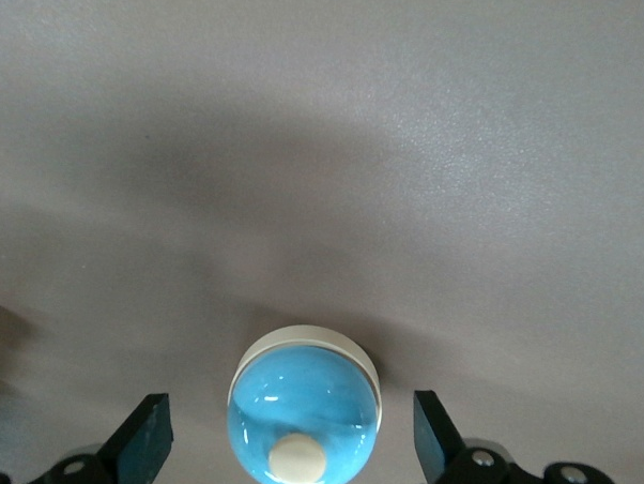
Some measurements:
How far are the pincers' tips from the blue bell @ column 304, row 407?
Answer:
Around 2 centimetres, I'd say.
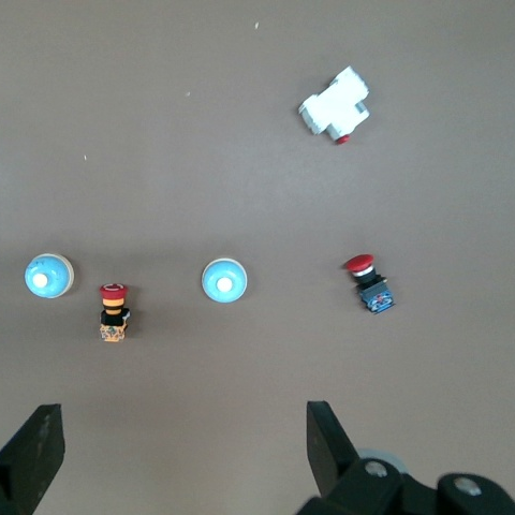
How far are the pincers' tips from the red-capped orange pushbutton @ column 114, row 312?
Answer:
Around 44 centimetres, I'd say.
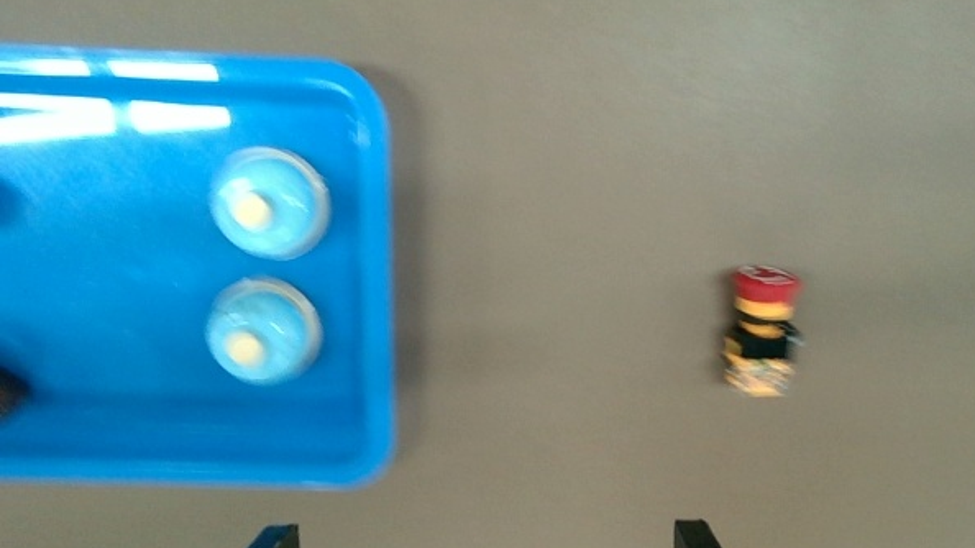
How far are the pincers' tips from the tray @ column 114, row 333?
Answer:
Around 36 centimetres, I'd say.
